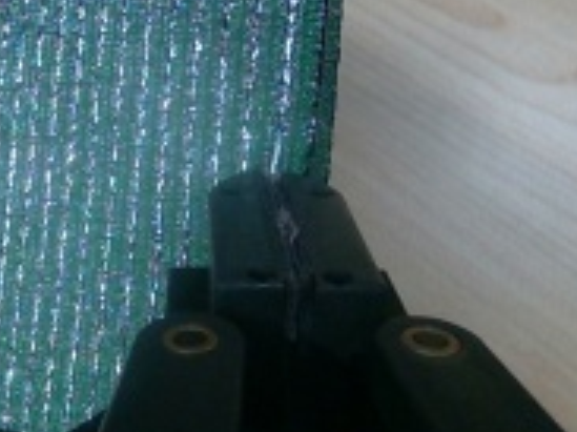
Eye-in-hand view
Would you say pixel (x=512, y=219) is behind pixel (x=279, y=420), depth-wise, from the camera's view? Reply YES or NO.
YES
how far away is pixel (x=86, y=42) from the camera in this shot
14.8 centimetres
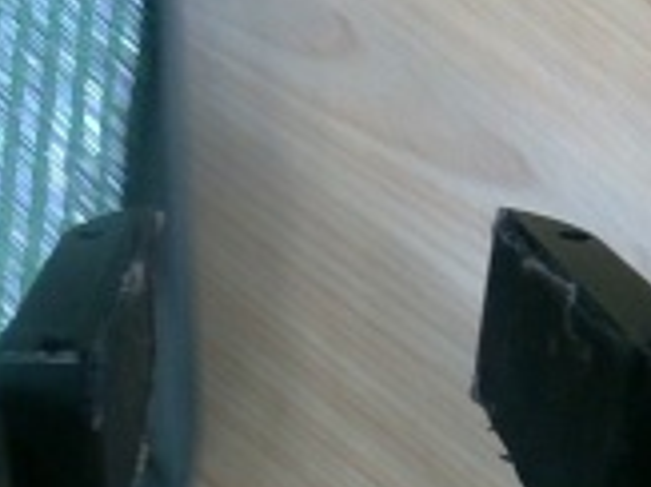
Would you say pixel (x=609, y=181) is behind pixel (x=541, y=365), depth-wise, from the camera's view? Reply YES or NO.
YES
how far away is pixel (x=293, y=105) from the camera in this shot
19.2 centimetres
